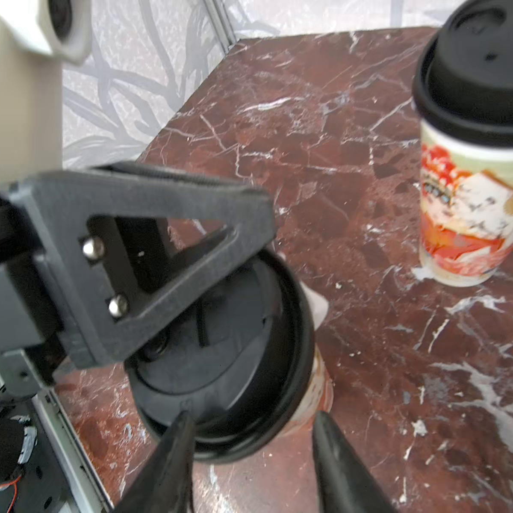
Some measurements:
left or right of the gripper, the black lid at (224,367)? Left.
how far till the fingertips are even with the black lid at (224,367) 1.4 cm.
